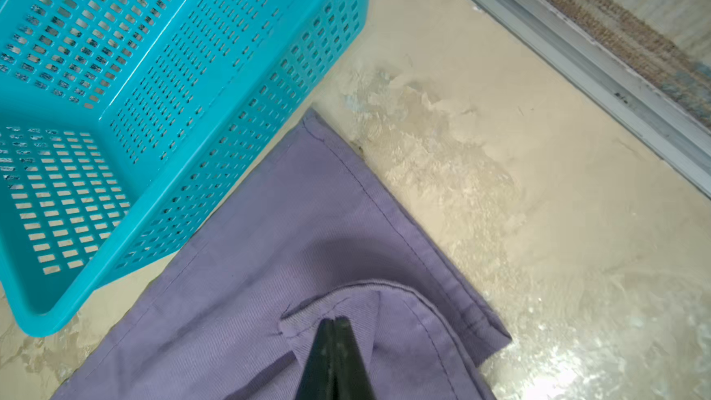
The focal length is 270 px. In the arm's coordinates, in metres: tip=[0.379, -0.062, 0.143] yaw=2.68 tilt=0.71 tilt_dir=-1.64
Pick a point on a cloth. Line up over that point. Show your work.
Cloth: pixel (310, 249)
Where the gripper would land: (382, 286)
Offset right in the image ≈ -0.064 m
Offset up in the image ≈ 0.023 m
Image right, in the arm's axes = (cos(yaw), sin(yaw)) = (cos(2.68), sin(2.68)) = (-0.895, 0.445)
Image up, in the arm's axes = (-sin(yaw), cos(yaw)) = (-0.445, -0.895)
Move = offset right × image right + offset up × image up = -0.064 × (-0.895, 0.445) + 0.023 × (-0.445, -0.895) = (0.047, -0.049) m
Goal = tip + move = (0.379, -0.062) + (0.047, -0.049) = (0.426, -0.111) m
Length of the move = √(0.047² + (-0.049)²) = 0.068 m
Lined up to begin with (within 0.02 m)? 0.068 ≥ 0.02, so no
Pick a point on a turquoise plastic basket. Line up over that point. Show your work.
Turquoise plastic basket: pixel (145, 56)
Where the gripper would land: (382, 286)
Offset right in the image ≈ -0.266 m
Offset up in the image ≈ 0.222 m
Image right, in the arm's axes = (cos(yaw), sin(yaw)) = (cos(2.68), sin(2.68)) = (-0.895, 0.445)
Image up, in the arm's axes = (-sin(yaw), cos(yaw)) = (-0.445, -0.895)
Move = offset right × image right + offset up × image up = -0.266 × (-0.895, 0.445) + 0.222 × (-0.445, -0.895) = (0.139, -0.317) m
Goal = tip + move = (0.379, -0.062) + (0.139, -0.317) = (0.518, -0.379) m
Length of the move = √(0.139² + (-0.317)²) = 0.346 m
Lined up to begin with (within 0.02 m)? 0.346 ≥ 0.02, so no
